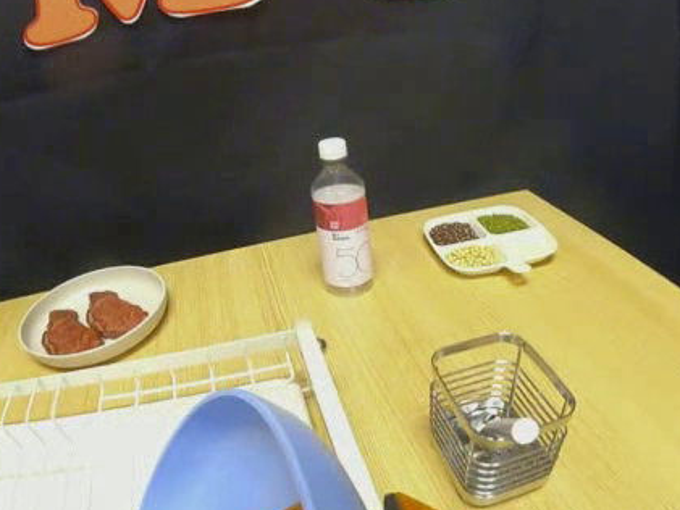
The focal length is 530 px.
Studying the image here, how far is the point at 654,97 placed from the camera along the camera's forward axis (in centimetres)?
78.0

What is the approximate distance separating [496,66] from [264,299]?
549 mm

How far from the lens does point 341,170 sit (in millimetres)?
536

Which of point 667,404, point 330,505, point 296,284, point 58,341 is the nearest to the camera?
point 330,505

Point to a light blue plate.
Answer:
(233, 480)

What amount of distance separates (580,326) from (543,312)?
1.79 inches

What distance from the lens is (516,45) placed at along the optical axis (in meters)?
0.76

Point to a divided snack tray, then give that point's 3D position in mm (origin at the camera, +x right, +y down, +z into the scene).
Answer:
[490,241], at (188, -21, 643)

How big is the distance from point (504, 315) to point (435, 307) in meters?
0.07

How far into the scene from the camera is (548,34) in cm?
75.1

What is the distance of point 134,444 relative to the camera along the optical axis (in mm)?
406

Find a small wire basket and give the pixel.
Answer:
(501, 417)

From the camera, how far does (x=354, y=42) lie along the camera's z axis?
27.96 inches

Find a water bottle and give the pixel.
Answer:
(341, 218)

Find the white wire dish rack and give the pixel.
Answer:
(15,480)

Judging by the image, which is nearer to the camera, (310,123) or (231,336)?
(231,336)

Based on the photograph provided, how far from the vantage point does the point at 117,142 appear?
706 millimetres

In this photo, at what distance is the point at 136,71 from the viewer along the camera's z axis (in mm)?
663

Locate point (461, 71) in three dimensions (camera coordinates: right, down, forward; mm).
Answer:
(185, -328, 762)

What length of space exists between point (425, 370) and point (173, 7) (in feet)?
2.03

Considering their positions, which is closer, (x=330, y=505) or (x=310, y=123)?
(x=330, y=505)

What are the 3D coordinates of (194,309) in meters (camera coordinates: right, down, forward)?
(-0.172, 0.072, 0.607)
